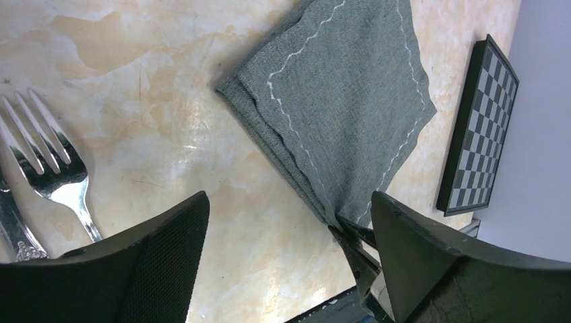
**Determine if the cloth located at [324, 92] is positioned left of the end effector.**
Nope

**Compute the depth of the cloth located at [324, 92] in camera coordinates. Use a full sentence.**
From where the picture was taken, the cloth located at [324, 92] is about 267 millimeters away.

